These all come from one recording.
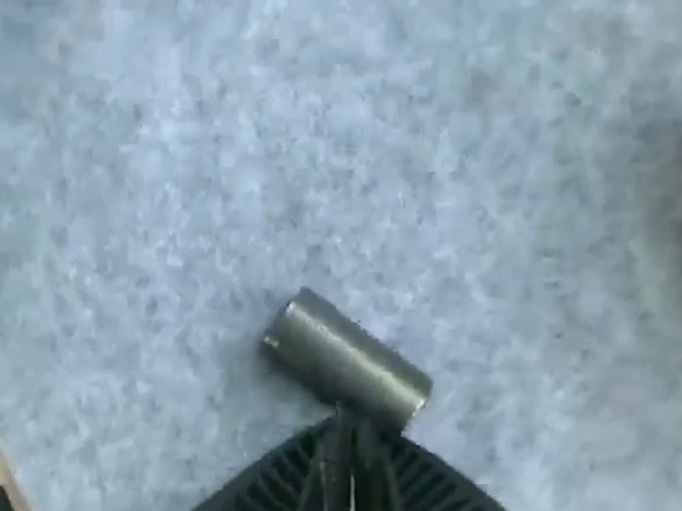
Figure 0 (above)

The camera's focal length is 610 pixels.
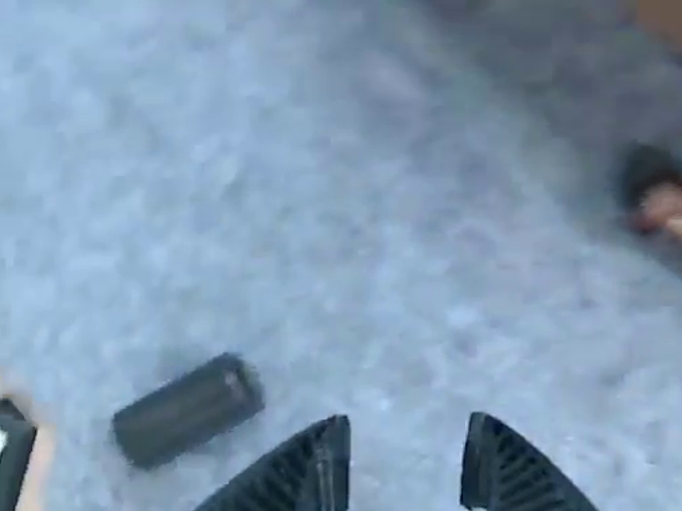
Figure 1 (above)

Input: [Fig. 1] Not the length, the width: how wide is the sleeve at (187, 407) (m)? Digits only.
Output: 0.017
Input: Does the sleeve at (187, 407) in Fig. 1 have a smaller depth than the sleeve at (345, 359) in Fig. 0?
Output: No
